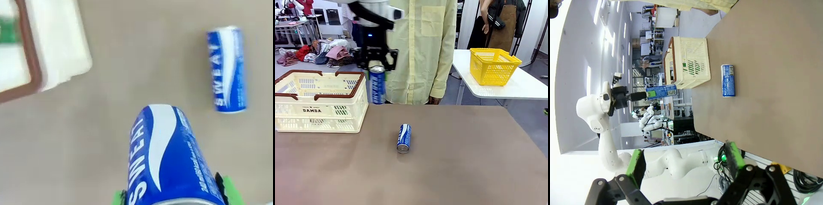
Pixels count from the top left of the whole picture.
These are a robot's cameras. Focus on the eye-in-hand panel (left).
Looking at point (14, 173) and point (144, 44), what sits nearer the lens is point (144, 44).
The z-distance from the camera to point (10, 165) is 514 millimetres.
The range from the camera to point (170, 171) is 134 millimetres.
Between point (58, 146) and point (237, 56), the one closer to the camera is point (237, 56).
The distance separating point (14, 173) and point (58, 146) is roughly 128 millimetres.
